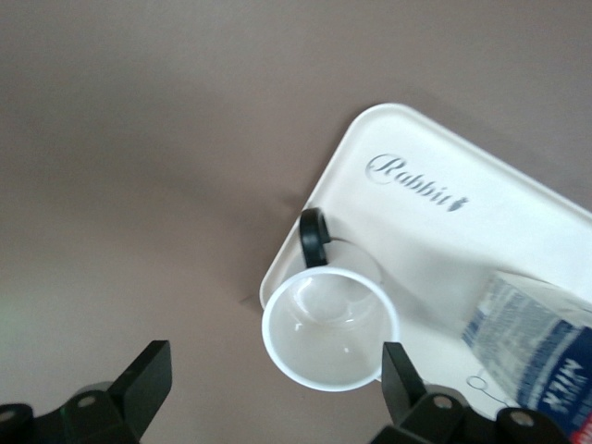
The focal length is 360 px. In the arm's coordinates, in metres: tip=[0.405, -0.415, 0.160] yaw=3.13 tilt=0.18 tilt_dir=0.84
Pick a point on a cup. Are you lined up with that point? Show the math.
Cup: pixel (329, 318)
Going straight down, the gripper lands at: (309, 252)
Error right in the image ≈ 0.019 m
Error up in the image ≈ -0.065 m
Image right, in the arm's axes = (cos(yaw), sin(yaw)) = (cos(3.13), sin(3.13)) = (-1.000, 0.012)
Image up, in the arm's axes = (-sin(yaw), cos(yaw)) = (-0.012, -1.000)
Move = error right × image right + error up × image up = 0.019 × (-1.000, 0.012) + (-0.065) × (-0.012, -1.000) = (-0.018, 0.065) m
Target = tip + move = (0.405, -0.415) + (-0.018, 0.065) = (0.387, -0.350) m
Length of the move = √((-0.018)² + 0.065²) = 0.067 m
Lined up (within 0.02 m)? 0.067 ≥ 0.02, so no
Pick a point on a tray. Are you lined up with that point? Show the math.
Tray: pixel (445, 215)
Going straight down, the gripper lands at: (309, 252)
Error right in the image ≈ 0.118 m
Error up in the image ≈ 0.036 m
Image right, in the arm's axes = (cos(yaw), sin(yaw)) = (cos(3.13), sin(3.13)) = (-1.000, 0.012)
Image up, in the arm's axes = (-sin(yaw), cos(yaw)) = (-0.012, -1.000)
Move = error right × image right + error up × image up = 0.118 × (-1.000, 0.012) + 0.036 × (-0.012, -1.000) = (-0.118, -0.035) m
Target = tip + move = (0.405, -0.415) + (-0.118, -0.035) = (0.287, -0.450) m
Length of the move = √((-0.118)² + (-0.035)²) = 0.123 m
Lined up (within 0.02 m)? 0.123 ≥ 0.02, so no
